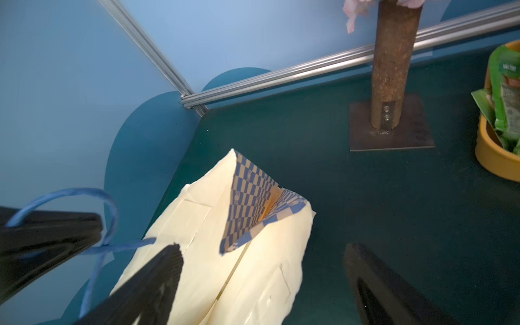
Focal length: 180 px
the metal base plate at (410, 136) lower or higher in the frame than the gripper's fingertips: Higher.
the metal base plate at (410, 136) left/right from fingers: Right: 30 centimetres.
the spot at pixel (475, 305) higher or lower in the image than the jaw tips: Lower.
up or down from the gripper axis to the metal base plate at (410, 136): Down.
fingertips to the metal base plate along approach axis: 28 centimetres.
